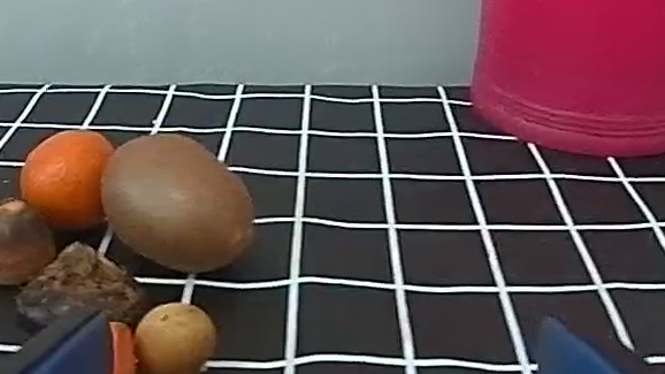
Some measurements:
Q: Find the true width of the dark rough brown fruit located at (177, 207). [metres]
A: The span of the dark rough brown fruit located at (177, 207) from edge to edge is 0.061 m.
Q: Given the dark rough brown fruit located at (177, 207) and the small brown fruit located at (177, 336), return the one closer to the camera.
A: Of the dark rough brown fruit located at (177, 207) and the small brown fruit located at (177, 336), the camera is closer to the small brown fruit.
